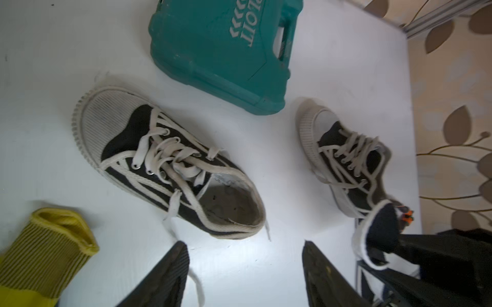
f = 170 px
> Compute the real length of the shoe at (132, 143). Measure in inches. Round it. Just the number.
9
